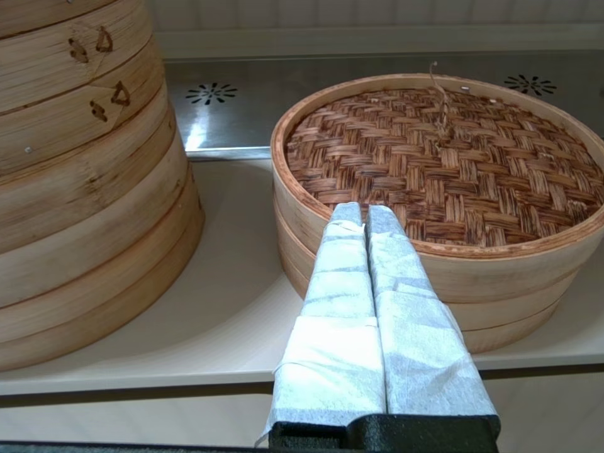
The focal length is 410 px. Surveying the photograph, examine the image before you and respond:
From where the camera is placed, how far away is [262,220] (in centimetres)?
43.2

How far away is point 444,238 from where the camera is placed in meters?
0.259

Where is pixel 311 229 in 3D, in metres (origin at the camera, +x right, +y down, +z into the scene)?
(0.007, 0.002, 0.294)

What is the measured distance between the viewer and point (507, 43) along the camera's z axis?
77.3 cm

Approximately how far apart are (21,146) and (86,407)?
0.213m

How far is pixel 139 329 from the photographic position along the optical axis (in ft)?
1.119

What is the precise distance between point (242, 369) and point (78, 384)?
123mm

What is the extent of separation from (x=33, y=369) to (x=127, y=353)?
6.8 cm

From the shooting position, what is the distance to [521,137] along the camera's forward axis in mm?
330

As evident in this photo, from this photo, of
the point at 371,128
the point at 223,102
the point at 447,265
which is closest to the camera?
the point at 447,265

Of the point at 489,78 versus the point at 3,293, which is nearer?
the point at 3,293

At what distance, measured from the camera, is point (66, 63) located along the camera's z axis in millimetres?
235

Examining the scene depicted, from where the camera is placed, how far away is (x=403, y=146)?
1.054 ft

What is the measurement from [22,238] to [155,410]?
0.170 m

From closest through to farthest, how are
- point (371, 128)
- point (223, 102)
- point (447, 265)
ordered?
point (447, 265) → point (371, 128) → point (223, 102)

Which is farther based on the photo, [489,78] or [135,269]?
[489,78]

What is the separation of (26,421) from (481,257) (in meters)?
0.376

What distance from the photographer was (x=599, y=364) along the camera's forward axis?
31.3 centimetres

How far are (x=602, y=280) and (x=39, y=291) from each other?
0.450 m

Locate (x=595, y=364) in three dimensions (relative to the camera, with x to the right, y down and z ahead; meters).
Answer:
(0.239, 0.112, 0.313)

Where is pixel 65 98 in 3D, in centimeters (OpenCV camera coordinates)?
(-13.4, -7.3, 24.0)

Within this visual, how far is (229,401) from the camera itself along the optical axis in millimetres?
325
